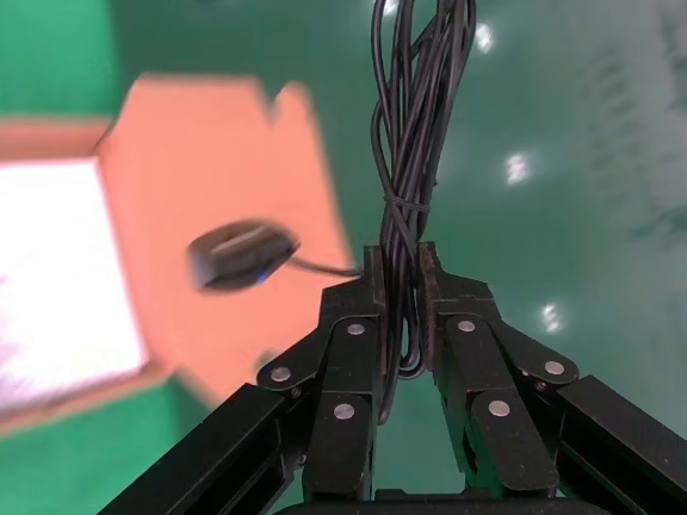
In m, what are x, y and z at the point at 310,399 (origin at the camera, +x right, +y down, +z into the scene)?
(-0.006, 0.028, 0.103)

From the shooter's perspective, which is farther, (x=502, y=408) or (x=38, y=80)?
(x=38, y=80)

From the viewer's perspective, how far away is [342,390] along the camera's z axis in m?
0.094

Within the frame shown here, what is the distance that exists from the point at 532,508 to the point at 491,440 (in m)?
0.016

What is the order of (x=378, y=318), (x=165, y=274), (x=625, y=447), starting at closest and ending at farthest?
(x=625, y=447) → (x=378, y=318) → (x=165, y=274)

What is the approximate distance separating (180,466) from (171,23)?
62.0cm

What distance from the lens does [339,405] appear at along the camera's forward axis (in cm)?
8.9

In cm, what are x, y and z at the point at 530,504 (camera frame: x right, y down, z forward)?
(2.4, 3.2, 6.5)

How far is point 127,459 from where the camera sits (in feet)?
1.511

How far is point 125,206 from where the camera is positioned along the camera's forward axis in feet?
1.614

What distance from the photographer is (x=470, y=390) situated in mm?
92

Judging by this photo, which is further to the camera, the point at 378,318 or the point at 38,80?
the point at 38,80

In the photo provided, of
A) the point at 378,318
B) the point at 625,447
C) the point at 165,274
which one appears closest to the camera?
the point at 625,447

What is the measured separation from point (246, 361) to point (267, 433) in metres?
0.437

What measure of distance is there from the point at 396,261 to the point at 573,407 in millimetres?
68

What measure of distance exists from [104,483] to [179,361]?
0.377 ft

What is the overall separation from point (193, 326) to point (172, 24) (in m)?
0.350

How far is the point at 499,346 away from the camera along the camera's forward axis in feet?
0.357

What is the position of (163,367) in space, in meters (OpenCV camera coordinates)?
(-0.168, 0.104, 0.495)

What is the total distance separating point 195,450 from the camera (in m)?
0.083

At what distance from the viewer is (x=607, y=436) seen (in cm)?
8.3

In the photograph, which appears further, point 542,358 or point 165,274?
point 165,274

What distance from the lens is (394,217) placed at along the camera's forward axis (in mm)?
146
